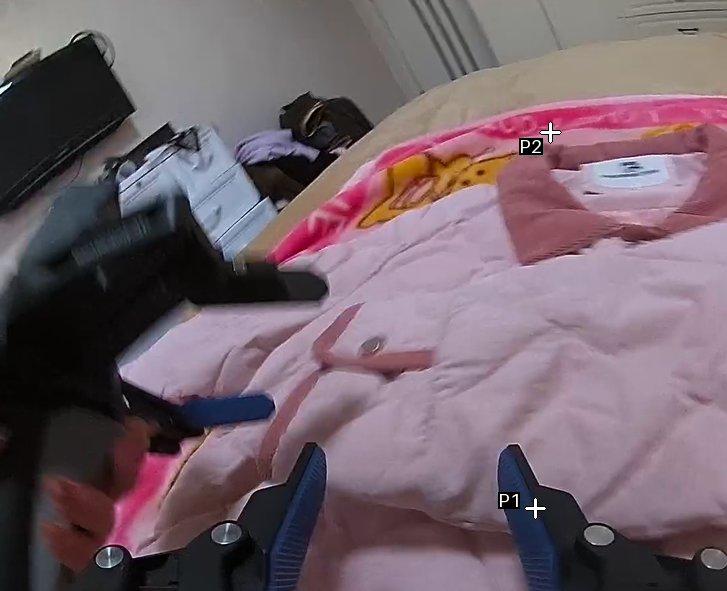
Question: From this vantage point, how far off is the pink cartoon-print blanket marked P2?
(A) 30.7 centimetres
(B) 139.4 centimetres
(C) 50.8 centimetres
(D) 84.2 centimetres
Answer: (C) 50.8 centimetres

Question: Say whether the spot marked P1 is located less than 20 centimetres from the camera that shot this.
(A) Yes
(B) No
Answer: (A) Yes

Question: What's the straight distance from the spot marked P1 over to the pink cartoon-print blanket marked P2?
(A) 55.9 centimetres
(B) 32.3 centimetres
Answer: (A) 55.9 centimetres

